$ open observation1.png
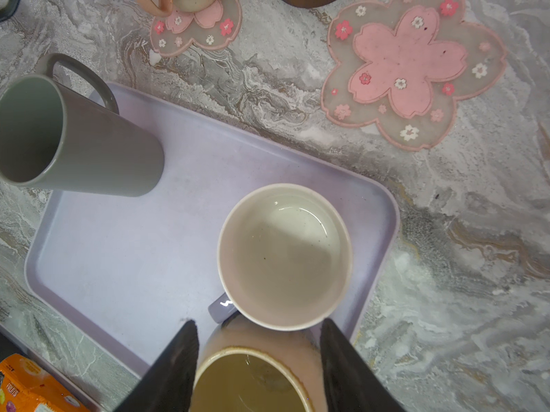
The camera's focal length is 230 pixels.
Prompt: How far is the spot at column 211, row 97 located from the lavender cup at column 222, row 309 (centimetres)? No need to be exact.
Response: 21 cm

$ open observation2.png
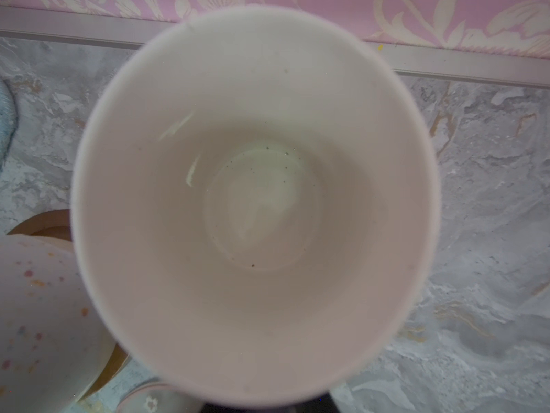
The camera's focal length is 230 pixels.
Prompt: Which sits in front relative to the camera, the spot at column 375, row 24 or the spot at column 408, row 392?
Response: The spot at column 408, row 392

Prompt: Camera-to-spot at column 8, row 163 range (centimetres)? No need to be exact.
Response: 16 cm

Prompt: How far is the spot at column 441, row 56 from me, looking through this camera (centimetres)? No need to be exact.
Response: 17 cm

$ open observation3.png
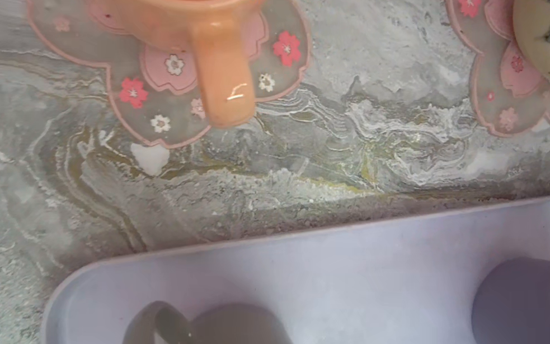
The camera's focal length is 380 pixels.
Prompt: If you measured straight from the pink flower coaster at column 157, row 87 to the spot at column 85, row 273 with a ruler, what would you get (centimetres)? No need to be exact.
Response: 10 cm

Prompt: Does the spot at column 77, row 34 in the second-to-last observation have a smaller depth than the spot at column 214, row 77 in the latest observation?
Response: No

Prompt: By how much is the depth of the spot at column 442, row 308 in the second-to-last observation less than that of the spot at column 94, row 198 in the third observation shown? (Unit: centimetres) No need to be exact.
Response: 6 cm

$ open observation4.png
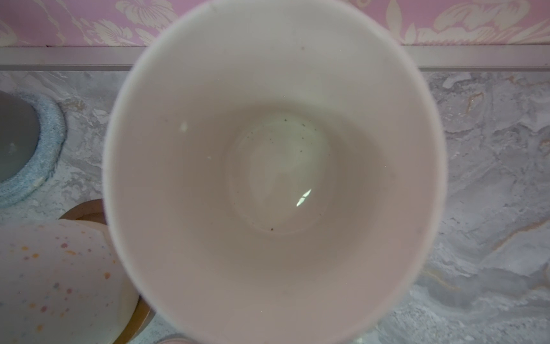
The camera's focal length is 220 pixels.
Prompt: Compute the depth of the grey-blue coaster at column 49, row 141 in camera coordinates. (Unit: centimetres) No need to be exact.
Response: 21 cm

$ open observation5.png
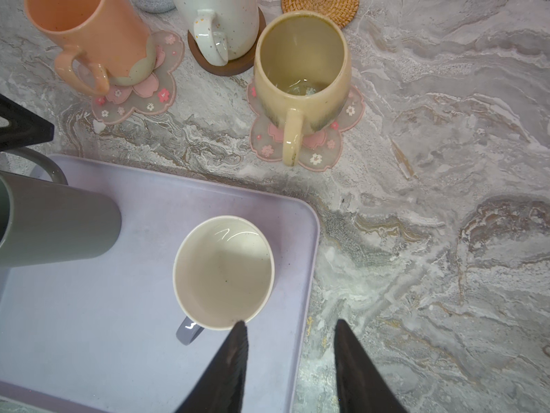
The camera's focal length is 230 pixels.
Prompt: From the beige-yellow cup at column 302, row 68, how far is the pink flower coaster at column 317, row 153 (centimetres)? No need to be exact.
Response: 10 cm

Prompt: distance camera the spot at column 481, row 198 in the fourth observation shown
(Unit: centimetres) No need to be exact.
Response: 15 cm

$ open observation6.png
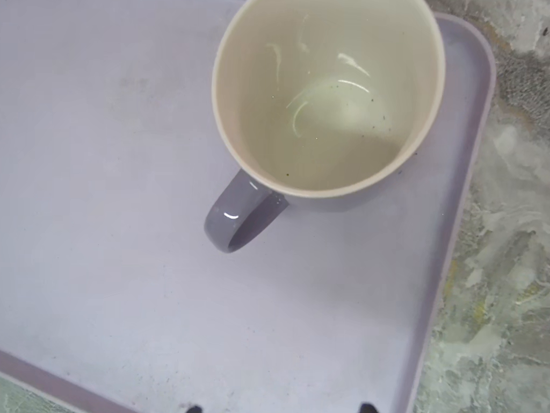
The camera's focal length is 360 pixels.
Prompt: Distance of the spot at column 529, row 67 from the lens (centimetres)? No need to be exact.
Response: 21 cm

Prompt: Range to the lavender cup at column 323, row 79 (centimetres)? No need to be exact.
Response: 21 cm

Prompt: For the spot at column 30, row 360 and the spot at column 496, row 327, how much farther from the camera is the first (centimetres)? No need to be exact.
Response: 5 cm

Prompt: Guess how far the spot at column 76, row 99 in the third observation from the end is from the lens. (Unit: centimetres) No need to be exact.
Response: 22 cm

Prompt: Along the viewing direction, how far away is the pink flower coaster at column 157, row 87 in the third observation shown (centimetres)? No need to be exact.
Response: 21 cm

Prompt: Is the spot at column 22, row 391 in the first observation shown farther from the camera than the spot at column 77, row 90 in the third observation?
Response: Yes

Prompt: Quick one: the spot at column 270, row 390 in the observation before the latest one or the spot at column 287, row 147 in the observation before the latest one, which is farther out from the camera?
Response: The spot at column 270, row 390 in the observation before the latest one

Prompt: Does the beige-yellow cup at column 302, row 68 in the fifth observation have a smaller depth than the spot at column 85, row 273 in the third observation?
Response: No

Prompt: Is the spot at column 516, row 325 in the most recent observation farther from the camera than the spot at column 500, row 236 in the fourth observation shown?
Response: Yes

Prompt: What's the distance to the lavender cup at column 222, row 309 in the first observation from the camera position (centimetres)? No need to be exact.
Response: 17 cm

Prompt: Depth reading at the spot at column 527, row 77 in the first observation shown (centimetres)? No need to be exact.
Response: 21 cm

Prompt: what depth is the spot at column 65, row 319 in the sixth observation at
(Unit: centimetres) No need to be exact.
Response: 24 cm

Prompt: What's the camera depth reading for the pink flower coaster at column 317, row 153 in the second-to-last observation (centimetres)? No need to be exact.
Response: 29 cm

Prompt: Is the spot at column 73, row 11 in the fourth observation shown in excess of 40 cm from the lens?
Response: No

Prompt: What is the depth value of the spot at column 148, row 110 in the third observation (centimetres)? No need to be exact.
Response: 21 cm

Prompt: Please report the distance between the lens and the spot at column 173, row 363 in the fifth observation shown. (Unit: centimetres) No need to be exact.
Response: 28 cm

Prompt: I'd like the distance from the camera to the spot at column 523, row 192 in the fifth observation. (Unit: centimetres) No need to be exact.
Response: 25 cm

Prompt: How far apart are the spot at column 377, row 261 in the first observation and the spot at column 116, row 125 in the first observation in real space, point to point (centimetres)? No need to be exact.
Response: 26 cm

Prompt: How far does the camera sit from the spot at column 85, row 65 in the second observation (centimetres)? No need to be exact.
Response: 17 cm

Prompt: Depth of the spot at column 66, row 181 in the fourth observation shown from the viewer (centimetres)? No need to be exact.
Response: 21 cm

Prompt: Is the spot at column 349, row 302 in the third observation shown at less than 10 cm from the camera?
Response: No

